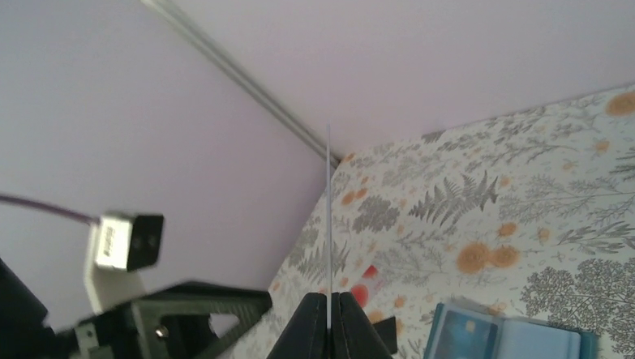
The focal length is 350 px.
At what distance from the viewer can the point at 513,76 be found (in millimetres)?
502

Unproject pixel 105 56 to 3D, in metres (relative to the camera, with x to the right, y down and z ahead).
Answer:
(-0.417, -0.242, 0.694)

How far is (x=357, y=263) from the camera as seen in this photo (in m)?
0.611

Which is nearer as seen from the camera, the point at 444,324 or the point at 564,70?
the point at 444,324

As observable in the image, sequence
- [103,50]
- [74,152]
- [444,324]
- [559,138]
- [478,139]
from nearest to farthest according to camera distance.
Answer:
[444,324] < [559,138] < [478,139] < [74,152] < [103,50]

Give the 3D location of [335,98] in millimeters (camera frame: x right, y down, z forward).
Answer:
(39, -173, 749)

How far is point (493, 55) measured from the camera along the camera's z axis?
489 mm

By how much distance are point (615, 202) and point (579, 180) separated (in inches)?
1.97

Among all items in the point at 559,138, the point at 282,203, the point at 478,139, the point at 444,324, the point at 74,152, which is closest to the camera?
the point at 444,324

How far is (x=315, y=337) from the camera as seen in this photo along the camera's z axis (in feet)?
0.224

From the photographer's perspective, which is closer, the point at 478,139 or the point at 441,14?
the point at 441,14

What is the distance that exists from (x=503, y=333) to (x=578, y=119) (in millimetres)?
305

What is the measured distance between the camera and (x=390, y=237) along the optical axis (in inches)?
23.14

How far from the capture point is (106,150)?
0.679m

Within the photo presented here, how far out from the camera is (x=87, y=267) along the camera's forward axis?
245 mm

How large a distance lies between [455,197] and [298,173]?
45.4cm

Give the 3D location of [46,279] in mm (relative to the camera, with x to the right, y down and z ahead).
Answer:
(-472, 174, 611)

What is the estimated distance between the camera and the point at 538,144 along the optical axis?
0.477m

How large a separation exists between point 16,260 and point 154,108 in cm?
35.8

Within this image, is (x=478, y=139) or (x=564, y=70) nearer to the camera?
(x=564, y=70)

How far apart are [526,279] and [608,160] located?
0.554 feet

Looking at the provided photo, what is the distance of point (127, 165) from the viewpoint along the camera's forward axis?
2.280ft

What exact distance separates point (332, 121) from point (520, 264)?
53.7cm
